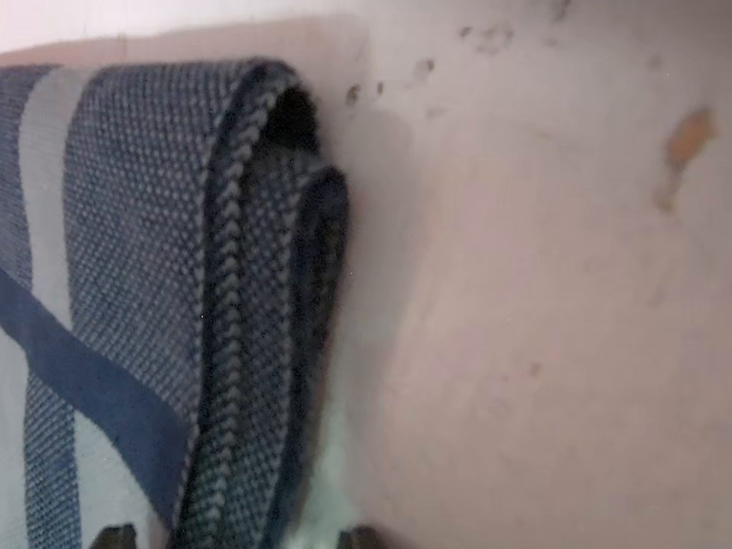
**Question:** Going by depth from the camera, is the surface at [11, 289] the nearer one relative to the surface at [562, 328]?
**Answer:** No.

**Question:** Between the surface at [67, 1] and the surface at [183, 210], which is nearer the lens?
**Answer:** The surface at [183, 210].

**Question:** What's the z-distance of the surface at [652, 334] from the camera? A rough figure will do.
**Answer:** 3 in.

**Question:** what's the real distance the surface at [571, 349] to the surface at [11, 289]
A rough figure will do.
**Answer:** 6 in.

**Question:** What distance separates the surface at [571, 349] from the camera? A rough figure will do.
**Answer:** 3 in.

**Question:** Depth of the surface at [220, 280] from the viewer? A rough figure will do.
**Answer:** 3 in.

